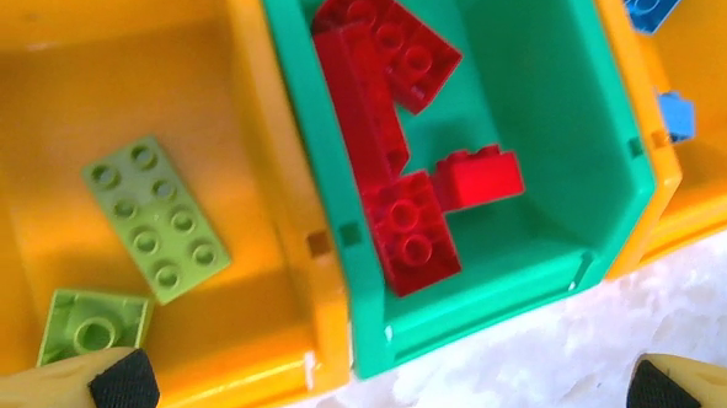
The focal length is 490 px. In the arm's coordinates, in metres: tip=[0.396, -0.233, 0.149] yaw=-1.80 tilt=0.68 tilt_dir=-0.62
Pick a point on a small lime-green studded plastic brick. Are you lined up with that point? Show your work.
Small lime-green studded plastic brick: at (154, 214)
Going straight down, the gripper lands at: (325, 335)
Error right in the image ≈ -0.063 m
Error up in the image ≈ 0.044 m
Image right, in the arm's axes = (cos(yaw), sin(yaw)) = (cos(-1.80), sin(-1.80)) = (-0.227, -0.974)
Image up, in the arm's axes = (-sin(yaw), cos(yaw)) = (0.974, -0.227)
Move = error right · image right + error up · image up = -0.063 · (-0.227, -0.974) + 0.044 · (0.974, -0.227) = (0.057, 0.051) m
New position = tip + move = (0.396, -0.233) + (0.057, 0.051) = (0.453, -0.182) m
Distance to move = √(0.057² + 0.051²) = 0.076 m
Lined up (within 0.02 m)? 0.076 ≥ 0.02, so no
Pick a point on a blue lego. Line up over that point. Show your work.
Blue lego: at (677, 109)
Going straight down, the gripper lands at: (325, 335)
Error right in the image ≈ 0.179 m
Error up in the image ≈ 0.104 m
Image right, in the arm's axes = (cos(yaw), sin(yaw)) = (cos(-1.80), sin(-1.80)) = (-0.227, -0.974)
Image up, in the arm's axes = (-sin(yaw), cos(yaw)) = (0.974, -0.227)
Move = error right · image right + error up · image up = 0.179 · (-0.227, -0.974) + 0.104 · (0.974, -0.227) = (0.061, -0.198) m
New position = tip + move = (0.396, -0.233) + (0.061, -0.198) = (0.457, -0.431) m
Distance to move = √(0.061² + (-0.198)²) = 0.207 m
Lined up before the move (within 0.02 m)? 0.207 ≥ 0.02, so no
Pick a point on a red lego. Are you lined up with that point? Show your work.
Red lego: at (420, 59)
Going straight down, the gripper lands at: (325, 335)
Error right in the image ≈ 0.045 m
Error up in the image ≈ 0.118 m
Image right, in the arm's axes = (cos(yaw), sin(yaw)) = (cos(-1.80), sin(-1.80)) = (-0.227, -0.974)
Image up, in the arm's axes = (-sin(yaw), cos(yaw)) = (0.974, -0.227)
Move = error right · image right + error up · image up = 0.045 · (-0.227, -0.974) + 0.118 · (0.974, -0.227) = (0.105, -0.071) m
New position = tip + move = (0.396, -0.233) + (0.105, -0.071) = (0.501, -0.304) m
Distance to move = √(0.105² + (-0.071)²) = 0.127 m
Lined up (within 0.02 m)? 0.127 ≥ 0.02, so no
